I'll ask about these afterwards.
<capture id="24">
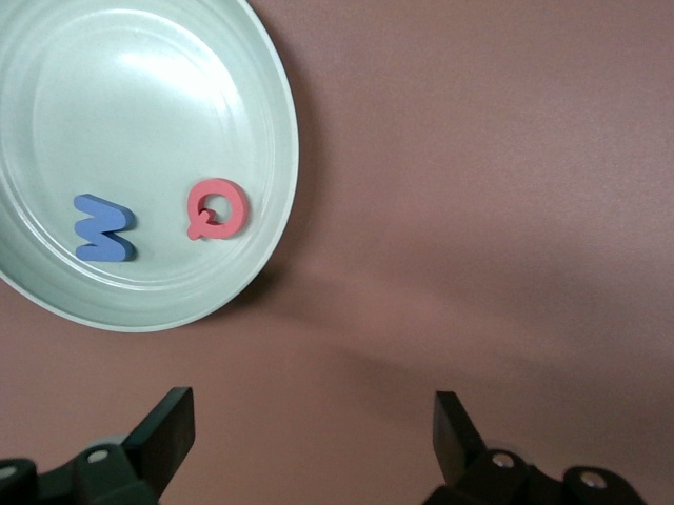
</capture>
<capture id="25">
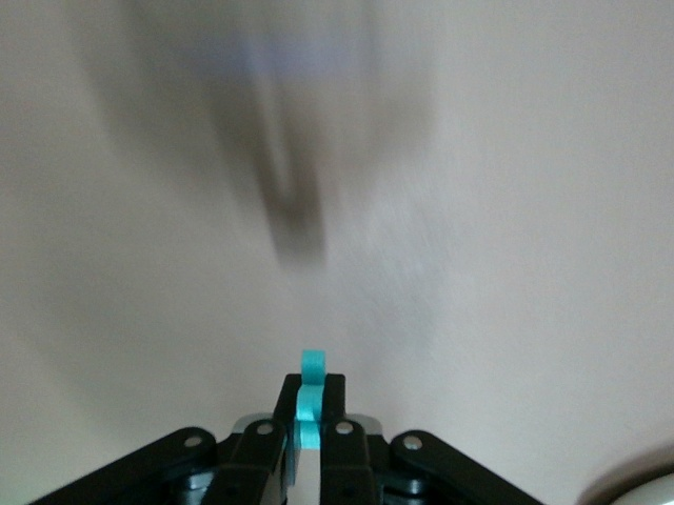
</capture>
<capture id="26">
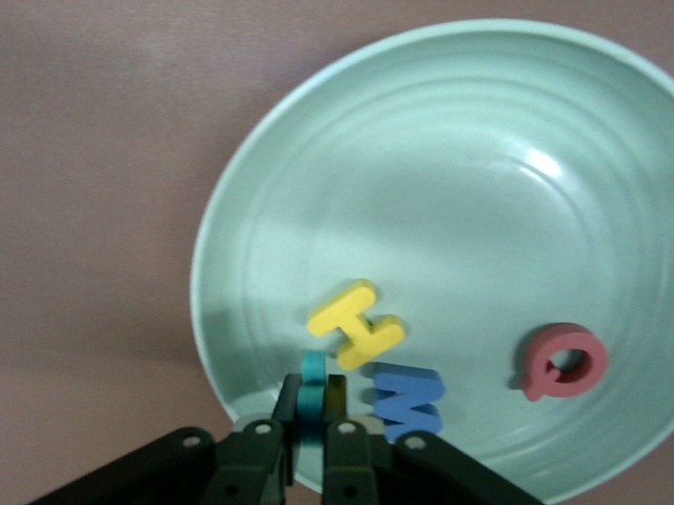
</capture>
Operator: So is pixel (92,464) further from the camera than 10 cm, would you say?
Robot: yep
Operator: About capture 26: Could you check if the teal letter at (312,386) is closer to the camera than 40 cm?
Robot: yep
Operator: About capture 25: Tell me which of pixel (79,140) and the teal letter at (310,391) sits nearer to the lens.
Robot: Between pixel (79,140) and the teal letter at (310,391), the one more in the foreground is the teal letter at (310,391).
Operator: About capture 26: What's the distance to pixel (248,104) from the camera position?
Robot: Pixel (248,104) lies at roughly 15.2 cm from the camera.
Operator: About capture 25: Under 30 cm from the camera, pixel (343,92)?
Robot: yep
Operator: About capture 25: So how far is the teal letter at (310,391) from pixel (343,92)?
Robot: The teal letter at (310,391) and pixel (343,92) are 11.6 cm apart.
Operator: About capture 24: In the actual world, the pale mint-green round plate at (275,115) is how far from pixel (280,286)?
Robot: The distance from the pale mint-green round plate at (275,115) to pixel (280,286) is 9.7 cm.
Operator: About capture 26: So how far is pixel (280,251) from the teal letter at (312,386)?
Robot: Pixel (280,251) and the teal letter at (312,386) sit about 5.4 cm from each other.
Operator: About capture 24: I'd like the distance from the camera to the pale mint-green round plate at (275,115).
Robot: The pale mint-green round plate at (275,115) sits 20.5 cm from the camera.
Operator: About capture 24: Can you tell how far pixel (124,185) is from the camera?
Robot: From the lens, pixel (124,185) is about 23.0 cm away.
